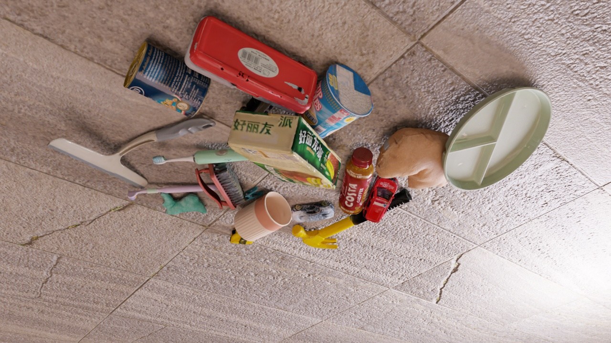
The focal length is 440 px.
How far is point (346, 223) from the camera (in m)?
1.04
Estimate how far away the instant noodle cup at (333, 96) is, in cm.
73.2
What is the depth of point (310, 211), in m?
1.01
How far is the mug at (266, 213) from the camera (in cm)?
99.5
